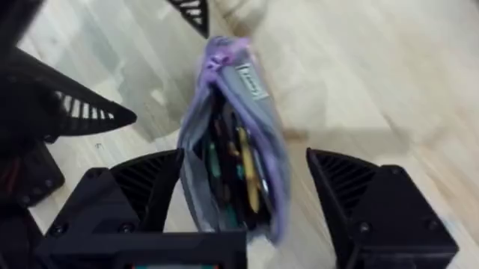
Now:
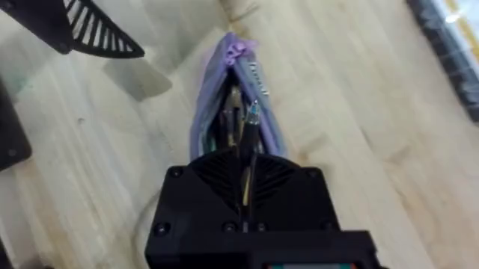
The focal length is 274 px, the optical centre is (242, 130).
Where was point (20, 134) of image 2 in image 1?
[52, 166]
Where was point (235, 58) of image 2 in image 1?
[216, 71]
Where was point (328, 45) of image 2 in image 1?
[332, 22]
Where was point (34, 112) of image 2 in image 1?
[59, 143]
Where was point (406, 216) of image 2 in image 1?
[448, 204]
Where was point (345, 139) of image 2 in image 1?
[363, 126]
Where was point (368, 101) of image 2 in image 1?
[387, 79]
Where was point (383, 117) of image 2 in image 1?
[408, 95]
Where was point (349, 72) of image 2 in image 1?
[361, 50]
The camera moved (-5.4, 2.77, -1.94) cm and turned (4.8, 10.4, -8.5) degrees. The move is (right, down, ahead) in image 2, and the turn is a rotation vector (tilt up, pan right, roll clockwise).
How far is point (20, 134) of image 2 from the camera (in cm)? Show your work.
Same point in image 1: (52, 166)
Lens distortion: small
Without the rotation = (52, 166) rotated by (-4.8, -10.4, 8.5) degrees = (-42, 160)
Shift in x = -42 - 20 = -62 px
Pixels from centre = -42 - 242 = -284 px
Depth = (focal length * move right - pixels from centre * move ahead) / shift = (274 * (-5.4) - (-284) * (-1.94)) / (-62) = (-1479.6 - 550.96) / (-62) = -2030.56 / (-62) = 32.8 cm
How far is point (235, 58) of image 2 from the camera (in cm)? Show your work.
Same point in image 1: (216, 71)
Lens distortion: small
Without the rotation = (216, 71) rotated by (-4.8, -10.4, 8.5) degrees = (173, 86)
Shift in x = 173 - 235 = -62 px
Pixels from centre = 173 - 242 = -69 px
Depth = (focal length * move right - pixels from centre * move ahead) / shift = (274 * (-5.4) - (-69) * (-1.94)) / (-62) = (-1479.6 - 133.86) / (-62) = -1613.46 / (-62) = 26.0 cm
